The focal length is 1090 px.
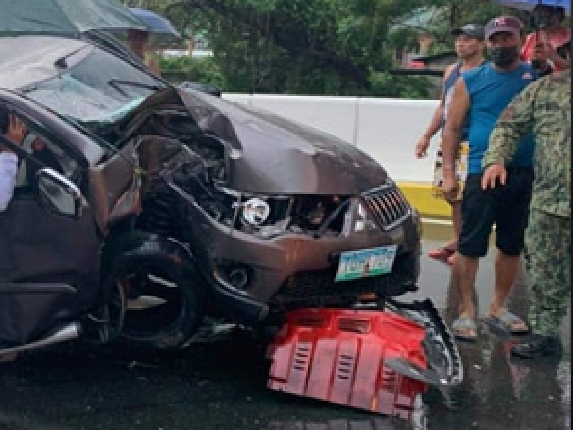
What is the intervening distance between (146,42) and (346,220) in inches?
49.3

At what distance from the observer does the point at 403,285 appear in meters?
4.90

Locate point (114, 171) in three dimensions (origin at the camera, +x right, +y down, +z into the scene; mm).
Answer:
(-676, -170, 4268)

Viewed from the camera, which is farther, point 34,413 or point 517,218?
point 517,218

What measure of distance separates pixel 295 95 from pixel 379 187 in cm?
64

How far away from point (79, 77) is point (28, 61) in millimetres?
265

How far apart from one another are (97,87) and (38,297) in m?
0.92

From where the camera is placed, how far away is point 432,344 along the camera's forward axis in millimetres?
4722

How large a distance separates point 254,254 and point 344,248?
38 centimetres

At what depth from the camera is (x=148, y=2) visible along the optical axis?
11.7ft

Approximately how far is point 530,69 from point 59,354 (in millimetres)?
2346

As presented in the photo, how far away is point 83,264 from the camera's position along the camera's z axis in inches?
162

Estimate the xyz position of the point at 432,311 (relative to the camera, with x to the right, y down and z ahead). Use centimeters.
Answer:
(61, 41, 488)

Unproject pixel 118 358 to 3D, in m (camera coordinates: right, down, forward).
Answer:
(-0.70, 0.60, 4.54)

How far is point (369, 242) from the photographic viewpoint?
15.3 feet

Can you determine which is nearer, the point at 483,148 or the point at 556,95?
the point at 556,95

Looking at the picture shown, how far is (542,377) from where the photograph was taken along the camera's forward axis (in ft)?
16.5

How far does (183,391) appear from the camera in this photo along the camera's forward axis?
4485 millimetres

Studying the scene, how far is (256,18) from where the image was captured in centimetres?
398

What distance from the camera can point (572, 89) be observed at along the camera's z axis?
266 cm

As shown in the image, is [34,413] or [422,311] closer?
[34,413]
